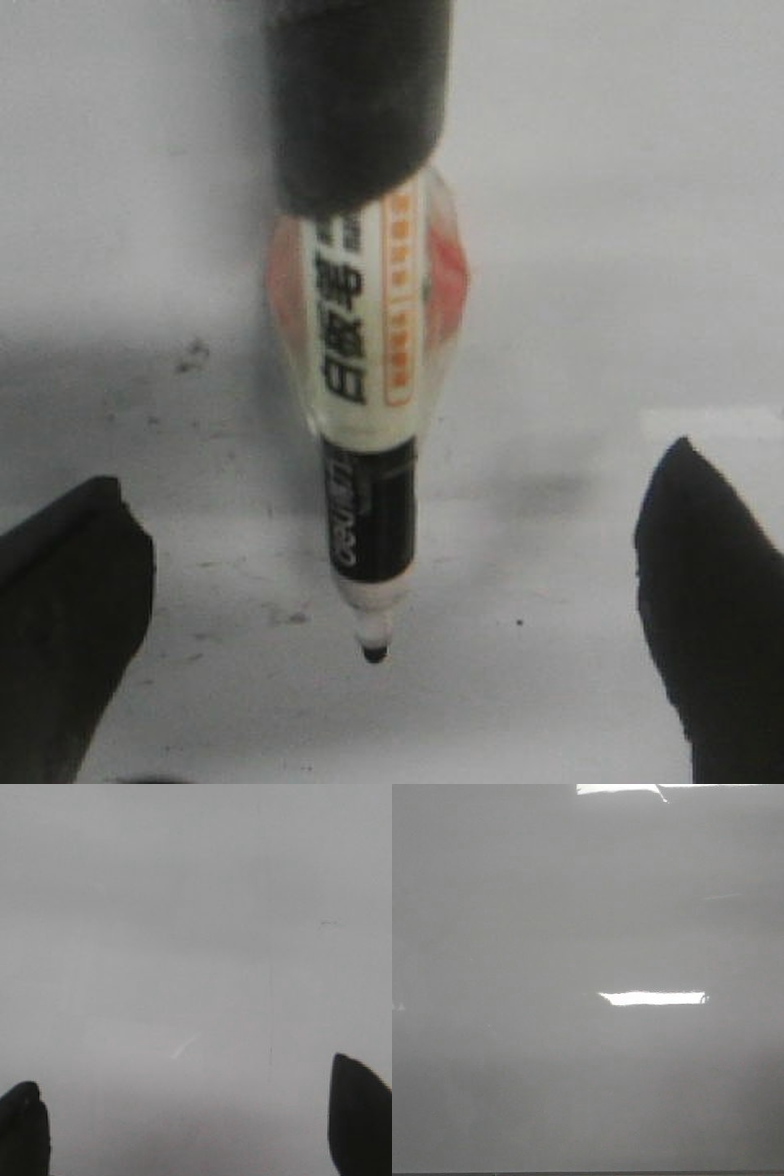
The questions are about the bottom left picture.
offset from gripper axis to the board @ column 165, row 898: Left: 1.4 cm, up: 1.2 cm.
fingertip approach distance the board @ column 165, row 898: 19.2 cm.
